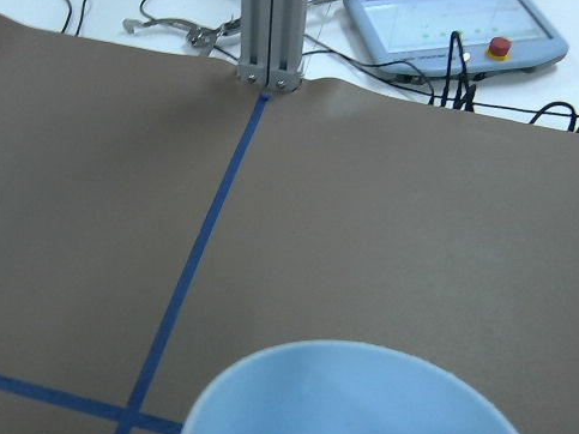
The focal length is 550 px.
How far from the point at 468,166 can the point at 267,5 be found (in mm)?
254

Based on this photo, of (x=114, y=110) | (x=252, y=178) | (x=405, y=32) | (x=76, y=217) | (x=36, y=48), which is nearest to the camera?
(x=76, y=217)

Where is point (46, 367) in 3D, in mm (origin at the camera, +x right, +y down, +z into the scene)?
(-176, 109, 394)

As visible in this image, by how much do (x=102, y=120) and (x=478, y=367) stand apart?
1.397ft

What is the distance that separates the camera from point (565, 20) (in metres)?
0.940

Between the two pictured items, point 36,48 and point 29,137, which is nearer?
point 29,137

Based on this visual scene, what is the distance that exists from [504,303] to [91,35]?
703mm

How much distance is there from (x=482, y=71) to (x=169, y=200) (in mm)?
517

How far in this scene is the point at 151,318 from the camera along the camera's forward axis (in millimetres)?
425

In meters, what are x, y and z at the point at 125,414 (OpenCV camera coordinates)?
(-0.113, 0.136, 0.375)

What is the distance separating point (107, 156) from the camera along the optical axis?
53.7 cm

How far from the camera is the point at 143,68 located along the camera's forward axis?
628 mm

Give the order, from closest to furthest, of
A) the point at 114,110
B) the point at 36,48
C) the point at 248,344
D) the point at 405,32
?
1. the point at 248,344
2. the point at 114,110
3. the point at 36,48
4. the point at 405,32

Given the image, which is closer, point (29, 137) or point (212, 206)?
point (212, 206)

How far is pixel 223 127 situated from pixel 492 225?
0.279m

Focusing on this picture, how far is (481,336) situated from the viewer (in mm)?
432

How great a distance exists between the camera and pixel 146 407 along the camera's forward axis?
1.245ft

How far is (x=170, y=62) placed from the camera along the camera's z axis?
637mm

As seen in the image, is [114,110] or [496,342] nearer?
[496,342]

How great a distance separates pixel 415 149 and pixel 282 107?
5.80 inches

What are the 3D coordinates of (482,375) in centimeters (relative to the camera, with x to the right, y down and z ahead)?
(14.4, 11.8, 41.0)

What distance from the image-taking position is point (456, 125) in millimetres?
593

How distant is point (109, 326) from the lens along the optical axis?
1.372ft
